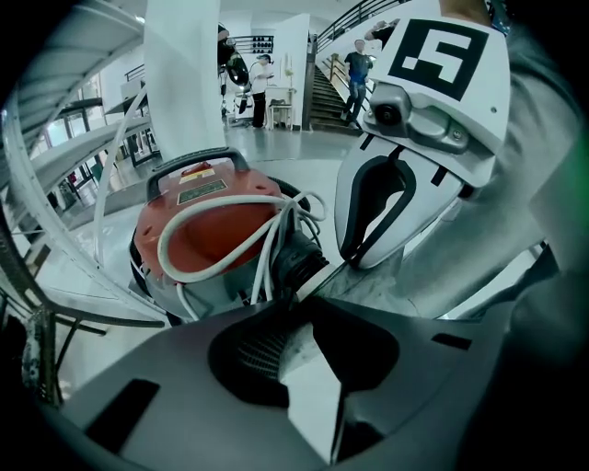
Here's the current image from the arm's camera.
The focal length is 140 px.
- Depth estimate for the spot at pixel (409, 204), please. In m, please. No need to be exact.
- 0.08 m from the camera.
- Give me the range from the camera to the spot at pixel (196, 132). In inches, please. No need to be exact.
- The spot at pixel (196, 132) sits about 14 in away.
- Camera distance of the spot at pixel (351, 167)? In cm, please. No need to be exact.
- Somewhere near 10 cm.
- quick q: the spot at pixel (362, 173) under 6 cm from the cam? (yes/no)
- no
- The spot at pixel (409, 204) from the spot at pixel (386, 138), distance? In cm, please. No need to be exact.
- Looks like 5 cm.
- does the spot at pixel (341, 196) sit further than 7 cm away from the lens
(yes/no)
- yes
